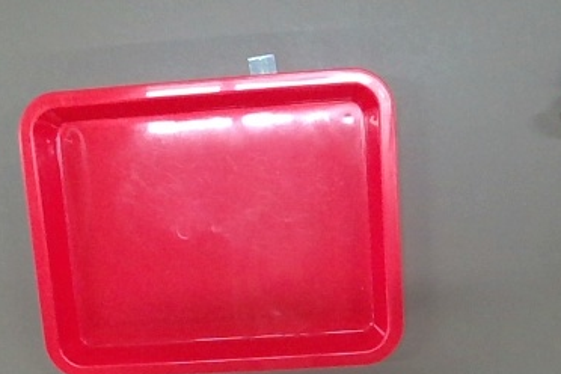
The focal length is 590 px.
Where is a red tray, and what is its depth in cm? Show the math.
Location: (216, 216)
Edge pixels: (31, 235), (397, 214)
Apparent size = √((397 - 31)² + (235 - 214)²) = 367 px
Actual size ≈ 33.5 cm
Distance = focal length × actual size / apparent size = 590 × 33.5 / 367 = 53.9 cm
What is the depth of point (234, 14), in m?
0.53
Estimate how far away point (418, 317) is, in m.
0.56
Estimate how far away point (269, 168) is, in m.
0.55
